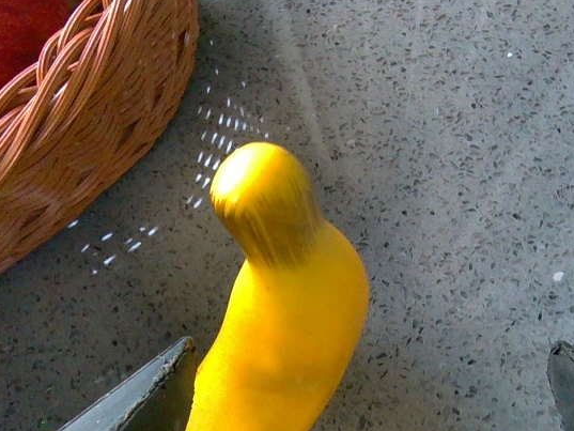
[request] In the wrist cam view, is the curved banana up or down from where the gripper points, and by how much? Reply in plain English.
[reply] Jog 0.7 cm down.
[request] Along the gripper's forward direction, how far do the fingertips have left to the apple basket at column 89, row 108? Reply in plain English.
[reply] Close to 5.1 cm.
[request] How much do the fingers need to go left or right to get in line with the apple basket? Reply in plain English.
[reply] Looks like 8.0 cm left.
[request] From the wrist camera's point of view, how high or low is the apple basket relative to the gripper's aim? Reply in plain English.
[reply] Just 4.6 cm up.
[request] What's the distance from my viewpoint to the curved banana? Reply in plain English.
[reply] Looks like 10.6 cm.
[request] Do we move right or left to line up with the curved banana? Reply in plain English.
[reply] Pretty sure it's left.
